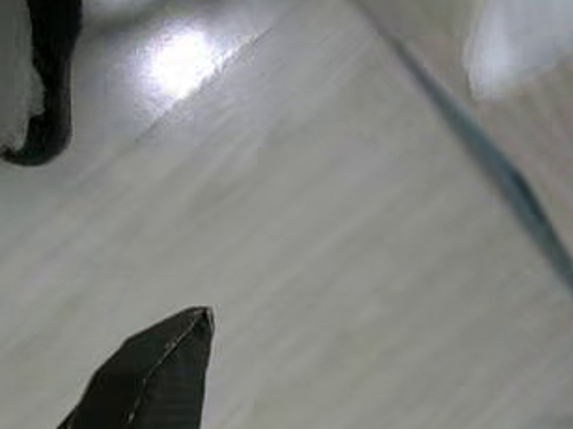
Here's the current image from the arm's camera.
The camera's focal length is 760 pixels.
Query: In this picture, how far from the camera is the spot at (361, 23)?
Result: 66.9 centimetres
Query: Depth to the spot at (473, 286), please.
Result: 76.9 centimetres
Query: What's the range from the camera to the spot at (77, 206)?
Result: 67.4 centimetres
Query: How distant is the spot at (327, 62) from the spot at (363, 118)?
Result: 6.1 centimetres
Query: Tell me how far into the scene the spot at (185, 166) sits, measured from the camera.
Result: 67.6 centimetres
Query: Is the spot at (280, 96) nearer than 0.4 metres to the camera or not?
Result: No
